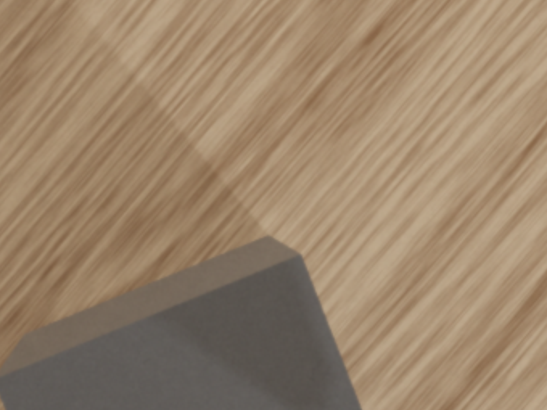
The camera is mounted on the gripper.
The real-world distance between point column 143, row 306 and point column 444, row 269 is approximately 66 mm.
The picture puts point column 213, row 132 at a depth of 195 mm.
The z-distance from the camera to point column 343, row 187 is 198 mm.
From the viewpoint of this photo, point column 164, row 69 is 193 mm away.
